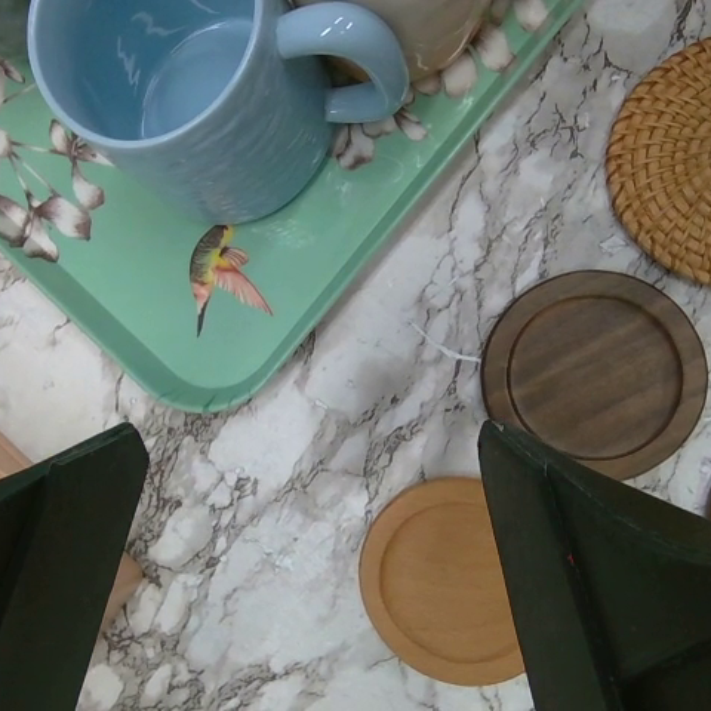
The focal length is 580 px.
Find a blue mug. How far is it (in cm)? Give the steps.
Pixel: (255, 114)
Opposite edges: (54, 111), (394, 111)
Apparent span = 394 - 54 = 340 px
True span: about 13.0 cm
Distance = focal length * true span / apparent span = 580 * 13.0 / 340 = 22.2 cm
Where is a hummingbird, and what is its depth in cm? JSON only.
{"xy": [217, 262], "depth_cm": 28.3}
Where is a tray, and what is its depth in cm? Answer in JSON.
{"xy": [101, 245], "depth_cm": 29.7}
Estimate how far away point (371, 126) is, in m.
0.269
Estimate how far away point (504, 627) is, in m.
0.249
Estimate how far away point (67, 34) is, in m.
0.222
